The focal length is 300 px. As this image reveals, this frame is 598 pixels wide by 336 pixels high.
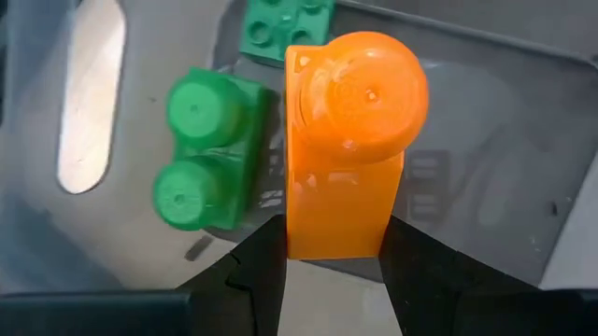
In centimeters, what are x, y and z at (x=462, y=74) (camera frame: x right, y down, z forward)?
(6.9, -4.2, 12.9)

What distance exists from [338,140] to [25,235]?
0.190 metres

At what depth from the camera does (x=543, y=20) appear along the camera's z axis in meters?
0.123

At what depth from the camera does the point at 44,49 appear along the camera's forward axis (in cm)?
14.4

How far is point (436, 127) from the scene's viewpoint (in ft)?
0.440

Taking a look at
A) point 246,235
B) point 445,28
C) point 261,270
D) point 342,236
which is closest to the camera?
point 261,270

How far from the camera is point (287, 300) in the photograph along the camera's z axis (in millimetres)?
154

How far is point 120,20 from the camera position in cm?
13.9

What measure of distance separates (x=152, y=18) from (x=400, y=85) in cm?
12.7

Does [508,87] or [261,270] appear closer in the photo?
[261,270]

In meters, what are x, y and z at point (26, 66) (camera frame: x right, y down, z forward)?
(-0.134, -0.051, 0.146)

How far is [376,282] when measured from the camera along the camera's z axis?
0.148 metres

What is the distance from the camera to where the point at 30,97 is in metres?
0.149

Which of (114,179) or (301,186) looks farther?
(114,179)

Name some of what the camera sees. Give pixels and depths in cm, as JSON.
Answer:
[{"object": "orange brick", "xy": [348, 140], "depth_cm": 6.3}]

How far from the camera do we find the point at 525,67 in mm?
127

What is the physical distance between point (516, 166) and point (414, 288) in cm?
9.4
